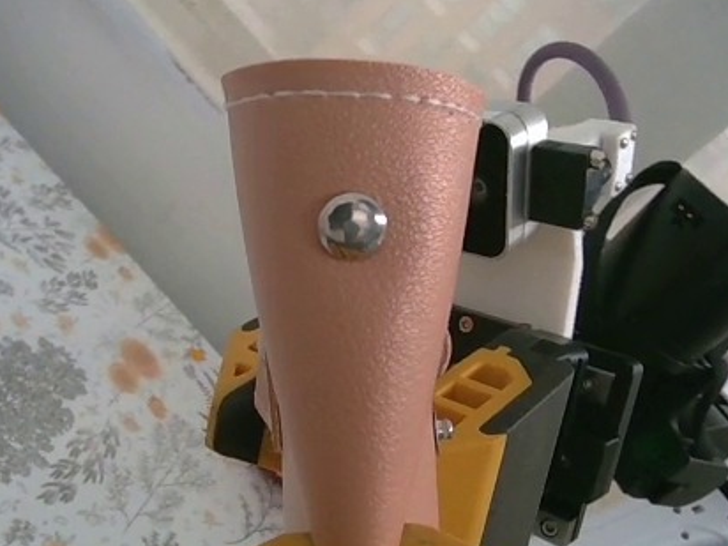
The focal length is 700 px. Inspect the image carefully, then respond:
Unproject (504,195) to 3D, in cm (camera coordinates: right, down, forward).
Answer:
(3.9, -2.2, 19.7)

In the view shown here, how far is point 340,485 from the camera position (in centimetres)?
6.9

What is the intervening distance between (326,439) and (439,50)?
751 millimetres

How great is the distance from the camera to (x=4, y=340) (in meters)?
0.506

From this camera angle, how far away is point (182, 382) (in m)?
0.652

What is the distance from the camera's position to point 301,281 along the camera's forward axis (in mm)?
68

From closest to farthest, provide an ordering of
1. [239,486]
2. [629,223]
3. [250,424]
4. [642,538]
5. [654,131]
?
[250,424]
[629,223]
[642,538]
[239,486]
[654,131]

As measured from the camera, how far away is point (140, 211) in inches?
32.53

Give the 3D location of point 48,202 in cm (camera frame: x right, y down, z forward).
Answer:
(-31.6, -7.1, 69.0)

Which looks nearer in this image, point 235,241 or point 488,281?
point 488,281

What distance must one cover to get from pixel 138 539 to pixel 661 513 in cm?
37.0

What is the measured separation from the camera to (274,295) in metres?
0.070

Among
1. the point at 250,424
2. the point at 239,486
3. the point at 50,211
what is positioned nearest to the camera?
the point at 250,424

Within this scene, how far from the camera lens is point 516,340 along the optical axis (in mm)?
195

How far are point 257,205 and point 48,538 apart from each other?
42.7cm

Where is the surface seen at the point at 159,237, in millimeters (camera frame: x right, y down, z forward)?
(-245, -42, 828)

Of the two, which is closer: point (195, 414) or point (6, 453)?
point (6, 453)

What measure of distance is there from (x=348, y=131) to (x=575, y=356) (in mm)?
137

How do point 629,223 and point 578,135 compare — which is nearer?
point 578,135

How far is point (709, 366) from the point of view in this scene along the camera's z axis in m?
0.282

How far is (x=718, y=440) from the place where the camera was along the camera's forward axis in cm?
31.5

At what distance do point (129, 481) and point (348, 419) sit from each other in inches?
19.31
